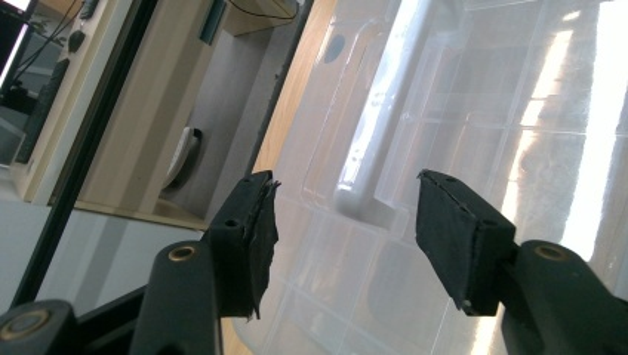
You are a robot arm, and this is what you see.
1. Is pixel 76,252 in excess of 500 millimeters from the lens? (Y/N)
Y.
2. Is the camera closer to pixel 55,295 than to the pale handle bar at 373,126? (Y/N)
N.
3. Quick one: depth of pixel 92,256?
1176 millimeters.
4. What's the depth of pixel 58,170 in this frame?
1063 millimeters.
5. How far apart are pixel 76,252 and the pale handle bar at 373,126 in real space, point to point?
1370 millimeters.
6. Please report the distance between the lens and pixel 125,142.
1217 millimeters.
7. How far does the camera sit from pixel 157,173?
1318 millimeters.
